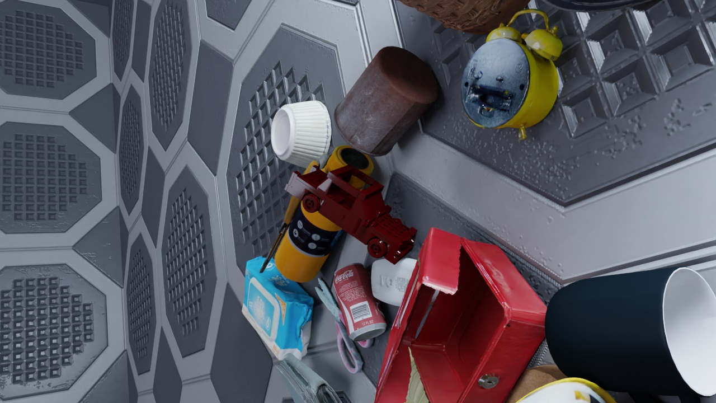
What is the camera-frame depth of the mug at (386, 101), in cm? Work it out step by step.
Opposite edges: (421, 60), (349, 144)
Actual size across the view ≈ 13.8 cm
Apparent size = √((421 - 349)² + (144 - 60)²) = 111 px
Focal length ≈ 510 px
Distance = focal length × actual size / apparent size = 510 × 13.8 / 111 = 63.4 cm
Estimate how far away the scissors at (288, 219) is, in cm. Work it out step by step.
Opposite edges: (324, 154), (259, 271)
Actual size across the view ≈ 21.3 cm
Apparent size = √((324 - 259)² + (271 - 154)²) = 134 px
Distance = focal length × actual size / apparent size = 510 × 21.3 / 134 = 81.1 cm
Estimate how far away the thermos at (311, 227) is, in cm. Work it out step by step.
Opposite edges: (351, 146), (285, 277)
Actual size across the view ≈ 21.9 cm
Apparent size = √((351 - 285)² + (277 - 146)²) = 147 px
Distance = focal length × actual size / apparent size = 510 × 21.9 / 147 = 76.0 cm
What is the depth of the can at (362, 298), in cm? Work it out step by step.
Opposite edges: (345, 266), (371, 339)
Actual size across the view ≈ 10.6 cm
Apparent size = √((371 - 345)² + (339 - 266)²) = 77 px
Distance = focal length × actual size / apparent size = 510 × 10.6 / 77 = 70.2 cm
